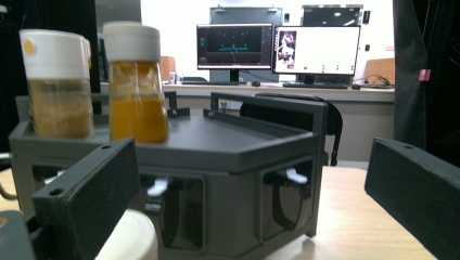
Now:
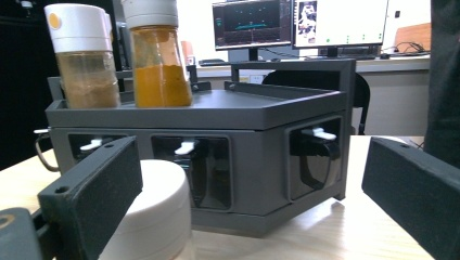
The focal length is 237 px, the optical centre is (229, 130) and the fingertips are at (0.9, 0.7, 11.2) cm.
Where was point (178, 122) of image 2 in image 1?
[153, 160]
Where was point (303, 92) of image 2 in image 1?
[278, 130]
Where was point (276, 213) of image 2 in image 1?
[247, 255]
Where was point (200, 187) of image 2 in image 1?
[171, 226]
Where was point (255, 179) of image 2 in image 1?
[229, 220]
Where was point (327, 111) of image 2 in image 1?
[300, 153]
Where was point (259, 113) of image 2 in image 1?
[235, 157]
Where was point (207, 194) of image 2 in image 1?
[179, 234]
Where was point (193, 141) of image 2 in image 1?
[167, 179]
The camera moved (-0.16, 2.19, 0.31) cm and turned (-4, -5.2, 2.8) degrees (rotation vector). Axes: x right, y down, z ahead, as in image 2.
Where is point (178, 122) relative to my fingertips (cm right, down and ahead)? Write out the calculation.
In image 1: (153, 160)
Lens distortion: small
Corrected for the turn = (153, 160) rotated by (4, 5.2, -2.8) degrees = (178, 146)
Disparity in y = 146 − 122 = 24 px
Pixels from centre = 146 − 130 = 16 px
Depth = (focal length × move down − pixels from centre × move ahead) / disparity = (237 × 2.19 − 16 × 0.31) / 24 = (519.03 − 4.96) / 24 = 514.07 / 24 = 21.4 cm
Right of the camera = (x − centre x) × depth / focal length = (178 − 229) × 21.4 / 237 = -4.6 cm
Down from the camera = (y − centre y) × depth / focal length = (122 − 130) × 21.4 / 237 = -0.7 cm
Offset = (right, down, depth) − fingertips = (-4.6, -0.7, 21.4) − (0.9, 0.7, 11.2) = (-5.5, -1.4, 10.2) cm
Would closing now pinch that exact spot? no
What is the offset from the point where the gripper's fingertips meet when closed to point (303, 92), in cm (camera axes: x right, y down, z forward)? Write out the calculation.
In image 1: (278, 130)
Lens distortion: small
Corrected for the turn = (278, 130) rotated by (4, 5.2, -2.8) degrees = (301, 110)
Disparity in y = 110 − 92 = 18 px
Pixels from centre = 110 − 130 = -20 px
Depth = (focal length × move down − pixels from centre × move ahead) / disparity = (237 × 2.19 − (-20) × 0.31) / 18 = (519.03 − (-6.2)) / 18 = 525.23 / 18 = 29.2 cm
Right of the camera = (x − centre x) × depth / focal length = (303 − 229) × 29.2 / 237 = 9.1 cm
Down from the camera = (y − centre y) × depth / focal length = (92 − 130) × 29.2 / 237 = -4.7 cm
Offset = (right, down, depth) − fingertips = (9.1, -4.7, 29.2) − (0.9, 0.7, 11.2) = (8.2, -5.4, 18.0) cm
Would closing now pinch that exact spot? no
